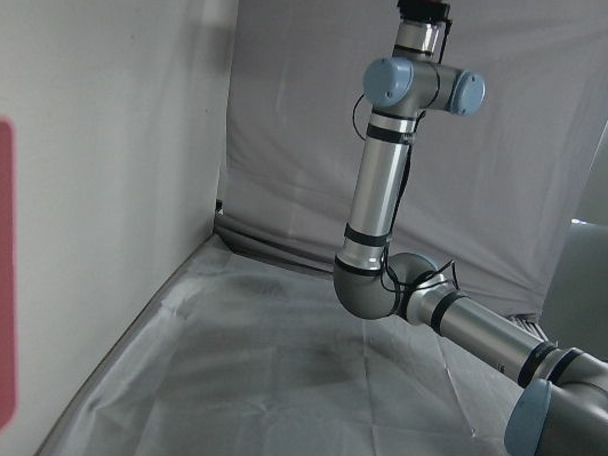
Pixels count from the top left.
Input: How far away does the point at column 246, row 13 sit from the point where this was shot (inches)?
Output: 53 in
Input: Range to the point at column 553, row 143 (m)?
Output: 1.29 m
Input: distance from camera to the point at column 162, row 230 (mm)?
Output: 1049 mm
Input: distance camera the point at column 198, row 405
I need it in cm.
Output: 87 cm
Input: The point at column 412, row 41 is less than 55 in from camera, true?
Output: Yes
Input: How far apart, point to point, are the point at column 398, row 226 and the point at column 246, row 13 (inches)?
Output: 26 in
